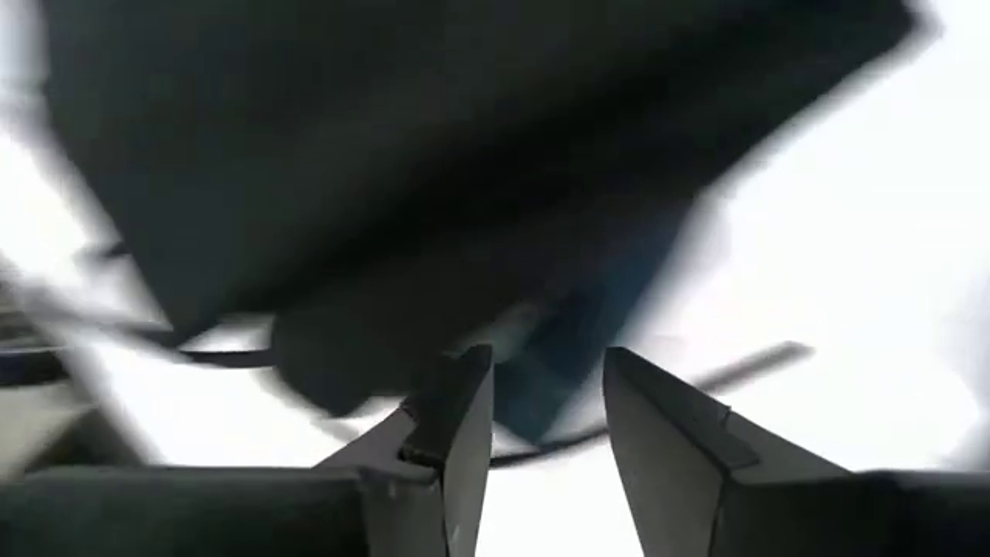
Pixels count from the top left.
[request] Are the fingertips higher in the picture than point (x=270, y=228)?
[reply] no
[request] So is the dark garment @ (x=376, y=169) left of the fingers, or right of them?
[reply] left
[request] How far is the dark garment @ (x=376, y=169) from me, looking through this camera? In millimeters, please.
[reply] 186
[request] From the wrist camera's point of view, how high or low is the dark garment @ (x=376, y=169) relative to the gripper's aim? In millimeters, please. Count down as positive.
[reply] -29
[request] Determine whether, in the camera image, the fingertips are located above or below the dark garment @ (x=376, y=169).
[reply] below
